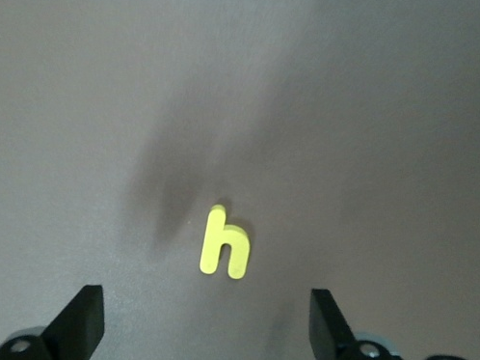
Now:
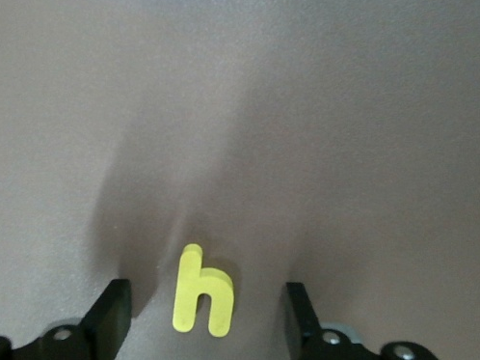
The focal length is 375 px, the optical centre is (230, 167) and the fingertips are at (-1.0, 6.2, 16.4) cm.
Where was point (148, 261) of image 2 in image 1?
[182, 216]
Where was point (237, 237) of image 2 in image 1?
[254, 201]
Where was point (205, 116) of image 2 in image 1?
[234, 103]
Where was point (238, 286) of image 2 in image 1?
[253, 239]
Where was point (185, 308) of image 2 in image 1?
[210, 254]
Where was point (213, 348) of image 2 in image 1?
[231, 289]
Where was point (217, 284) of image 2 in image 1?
[237, 236]
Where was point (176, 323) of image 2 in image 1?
[203, 267]
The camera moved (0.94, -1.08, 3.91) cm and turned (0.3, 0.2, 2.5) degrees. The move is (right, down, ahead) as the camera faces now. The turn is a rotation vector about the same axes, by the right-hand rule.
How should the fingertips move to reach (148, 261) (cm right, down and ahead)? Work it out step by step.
Match in image 1: (182, 216)
Lens distortion: small
Corrected for the turn = (182, 216) rotated by (-0.3, -0.2, -2.5) degrees = (183, 220)
Disparity in y = 220 − 261 = -41 px
Pixels from centre = 220 − 167 = 53 px
Depth = (focal length × move down − pixels from centre × move ahead) / disparity = (375 × (-1.08) − 53 × 3.91) / (-41) = (-405 − 207.23) / (-41) = -612.23 / (-41) = 14.9 cm
Right of the camera = (x − centre x) × depth / focal length = (148 − 230) × 14.9 / 375 = -3.3 cm
Down from the camera = (y − centre y) × depth / focal length = (261 − 167) × 14.9 / 375 = 3.7 cm
Offset = (right, down, depth) − fingertips = (-3.3, 3.7, 14.9) − (-1.0, 6.2, 16.4) = (-2.3, -2.5, -1.5) cm
Between the fingers? no
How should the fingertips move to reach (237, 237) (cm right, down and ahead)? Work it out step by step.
Match in image 1: (254, 201)
Lens distortion: small
Corrected for the turn = (254, 201) rotated by (-0.3, -0.2, -2.5) degrees = (254, 202)
Disparity in y = 202 − 237 = -35 px
Pixels from centre = 202 − 167 = 35 px
Depth = (focal length × move down − pixels from centre × move ahead) / disparity = (375 × (-1.08) − 35 × 3.91) / (-35) = (-405 − 136.85) / (-35) = -541.85 / (-35) = 15.5 cm
Right of the camera = (x − centre x) × depth / focal length = (237 − 230) × 15.5 / 375 = 0.3 cm
Down from the camera = (y − centre y) × depth / focal length = (237 − 167) × 15.5 / 375 = 2.9 cm
Offset = (right, down, depth) − fingertips = (0.3, 2.9, 15.5) − (-1.0, 6.2, 16.4) = (1.3, -3.3, -0.9) cm
Between the fingers? no
